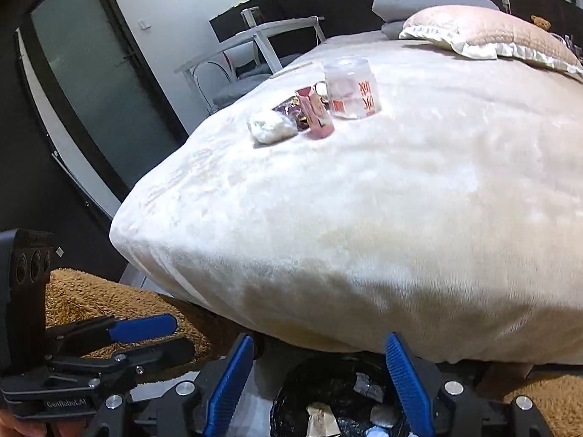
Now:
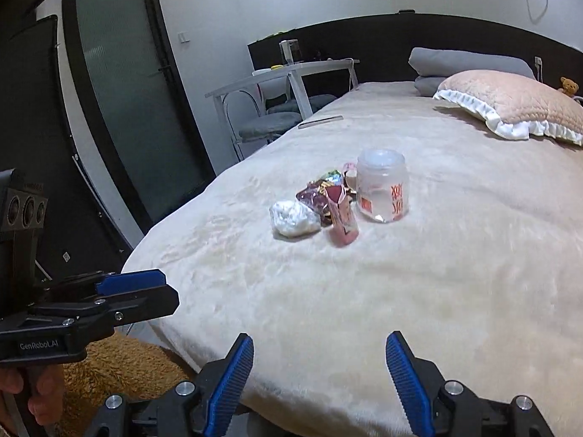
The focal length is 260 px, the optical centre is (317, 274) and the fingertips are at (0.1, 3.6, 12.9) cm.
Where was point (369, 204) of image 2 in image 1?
[341, 104]
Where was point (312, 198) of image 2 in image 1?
[287, 109]
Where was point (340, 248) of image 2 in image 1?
[317, 140]
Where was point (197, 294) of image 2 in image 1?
[183, 210]
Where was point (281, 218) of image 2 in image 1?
[258, 127]
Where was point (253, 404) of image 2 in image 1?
[249, 311]
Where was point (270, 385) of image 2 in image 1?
[261, 268]
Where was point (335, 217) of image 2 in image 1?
[309, 115]
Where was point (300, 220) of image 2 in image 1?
[277, 123]
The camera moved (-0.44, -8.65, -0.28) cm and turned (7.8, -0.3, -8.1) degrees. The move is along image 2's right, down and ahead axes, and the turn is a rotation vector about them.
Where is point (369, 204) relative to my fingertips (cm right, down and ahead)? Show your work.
In image 1: (341, 104)
Lens distortion: too large to triangulate
Depth by eye ≈ 31.6 cm
Right of the camera ≈ 6.6 cm
Down from the camera ≈ -8.9 cm
From the fingertips = (right, down, depth) - fingertips = (6.6, -8.9, 31.6) - (0.1, 3.6, 12.9) = (6.5, -12.5, 18.7) cm
Would closing now pinch that exact spot? no
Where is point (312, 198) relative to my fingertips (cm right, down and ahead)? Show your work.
In image 1: (287, 109)
Lens distortion: too large to triangulate
Depth by eye ≈ 33.3 cm
Right of the camera ≈ -0.6 cm
Down from the camera ≈ -10.1 cm
From the fingertips = (right, down, depth) - fingertips = (-0.6, -10.1, 33.3) - (0.1, 3.6, 12.9) = (-0.7, -13.7, 20.4) cm
Would closing now pinch that exact spot? no
